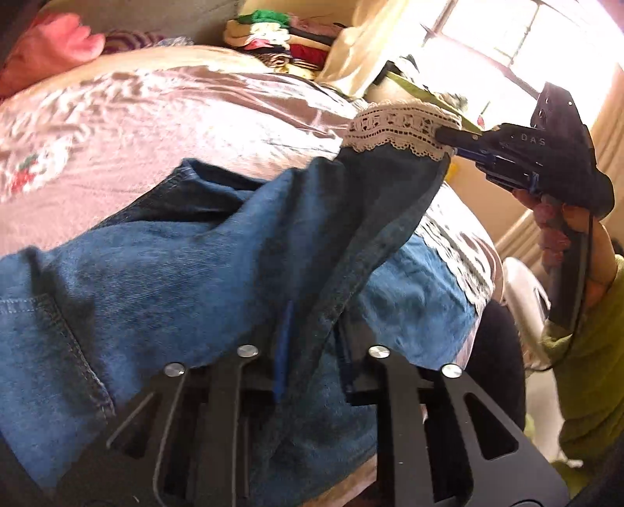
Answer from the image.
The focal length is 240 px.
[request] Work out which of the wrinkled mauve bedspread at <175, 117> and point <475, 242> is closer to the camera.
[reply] wrinkled mauve bedspread at <175, 117>
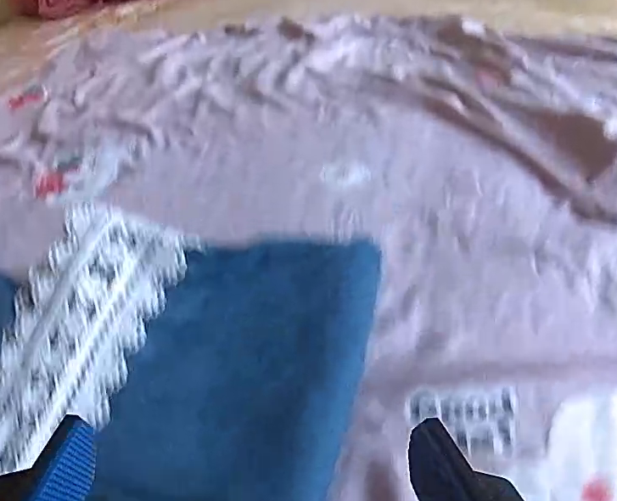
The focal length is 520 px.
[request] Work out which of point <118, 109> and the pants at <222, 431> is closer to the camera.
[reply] pants at <222, 431>
